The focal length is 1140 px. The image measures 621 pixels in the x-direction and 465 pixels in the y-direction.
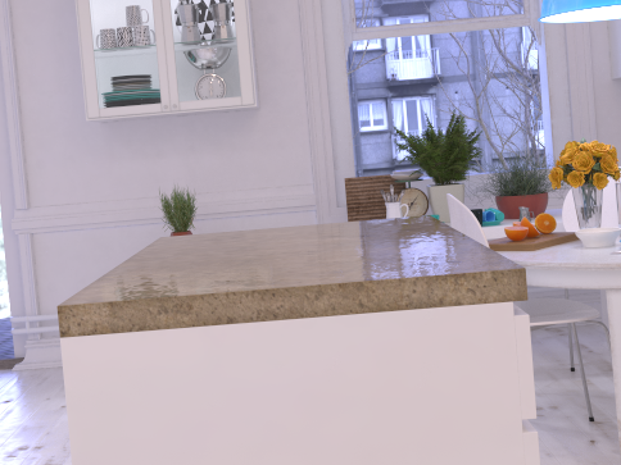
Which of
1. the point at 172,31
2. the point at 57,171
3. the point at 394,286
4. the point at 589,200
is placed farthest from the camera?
the point at 57,171

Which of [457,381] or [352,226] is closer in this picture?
[457,381]

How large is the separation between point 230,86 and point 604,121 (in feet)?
6.34

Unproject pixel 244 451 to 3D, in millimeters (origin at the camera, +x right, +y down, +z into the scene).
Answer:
(-93, 307, 1600)

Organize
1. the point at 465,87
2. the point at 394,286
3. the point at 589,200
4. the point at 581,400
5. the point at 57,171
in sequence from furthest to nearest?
the point at 465,87
the point at 57,171
the point at 581,400
the point at 589,200
the point at 394,286

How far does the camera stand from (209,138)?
5.82 metres

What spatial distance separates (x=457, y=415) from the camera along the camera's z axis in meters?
1.60

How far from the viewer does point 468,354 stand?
1592 mm

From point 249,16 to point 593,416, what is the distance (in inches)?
101

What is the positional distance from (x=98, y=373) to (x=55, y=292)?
440 centimetres

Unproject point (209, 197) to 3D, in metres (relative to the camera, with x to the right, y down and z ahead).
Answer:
(-0.52, -0.18, 5.83)

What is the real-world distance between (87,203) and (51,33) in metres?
0.89

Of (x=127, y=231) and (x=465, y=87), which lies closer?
(x=127, y=231)

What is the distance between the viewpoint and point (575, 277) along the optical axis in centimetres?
335

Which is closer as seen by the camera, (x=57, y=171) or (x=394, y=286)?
(x=394, y=286)

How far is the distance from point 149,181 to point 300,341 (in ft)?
14.2

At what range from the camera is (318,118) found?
5.81 meters

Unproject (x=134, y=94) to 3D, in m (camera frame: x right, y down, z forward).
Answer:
(-0.84, -0.66, 5.40)

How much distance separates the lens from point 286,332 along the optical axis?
1.59m

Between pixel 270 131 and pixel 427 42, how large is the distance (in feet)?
11.9

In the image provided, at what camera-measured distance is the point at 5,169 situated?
19.2 feet

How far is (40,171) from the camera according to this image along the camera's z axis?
582cm

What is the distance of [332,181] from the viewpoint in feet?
19.2
